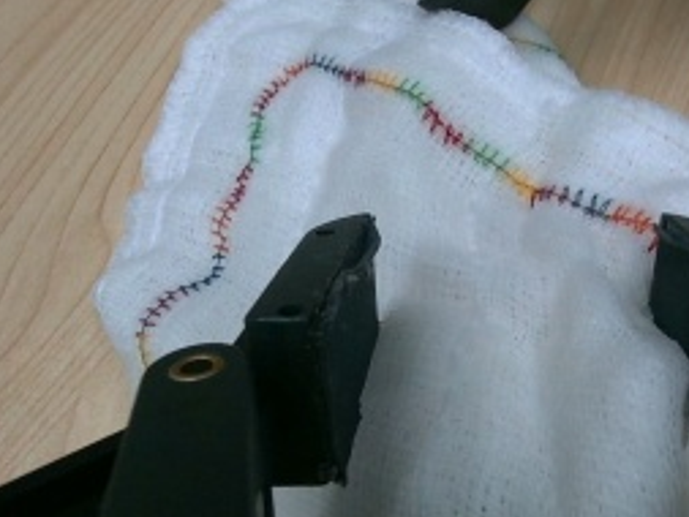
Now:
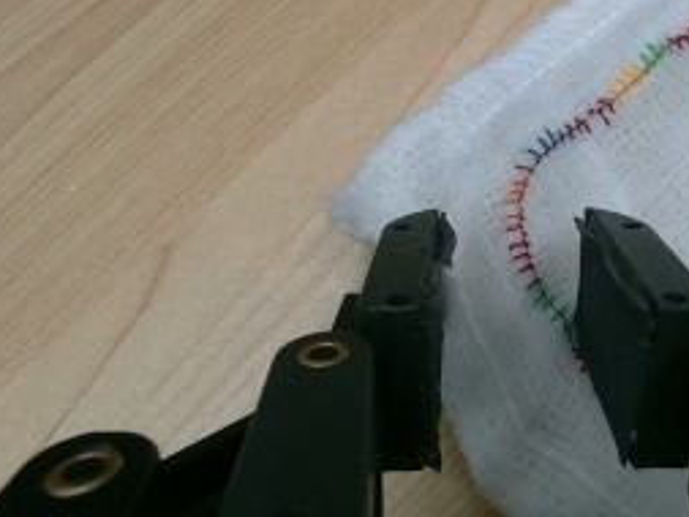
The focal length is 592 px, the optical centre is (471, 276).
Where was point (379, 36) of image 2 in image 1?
out of view
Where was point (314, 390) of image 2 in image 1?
on the gripper
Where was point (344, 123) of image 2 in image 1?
out of view
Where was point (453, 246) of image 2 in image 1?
moved
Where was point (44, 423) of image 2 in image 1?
out of view
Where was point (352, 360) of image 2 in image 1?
on the gripper
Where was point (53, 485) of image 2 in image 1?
on the gripper
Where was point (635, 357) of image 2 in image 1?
on the gripper
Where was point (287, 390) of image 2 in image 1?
on the gripper
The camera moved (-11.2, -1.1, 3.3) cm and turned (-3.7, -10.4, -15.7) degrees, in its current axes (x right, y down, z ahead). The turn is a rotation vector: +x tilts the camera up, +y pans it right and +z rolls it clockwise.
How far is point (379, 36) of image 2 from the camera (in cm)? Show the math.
Same point in image 1: out of view, so can't triangulate
Depth by eye ≈ 13.8 cm
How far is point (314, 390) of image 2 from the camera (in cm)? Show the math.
Same point in image 1: it moves with the camera, so can't triangulate
Depth by eye ≈ 6.8 cm
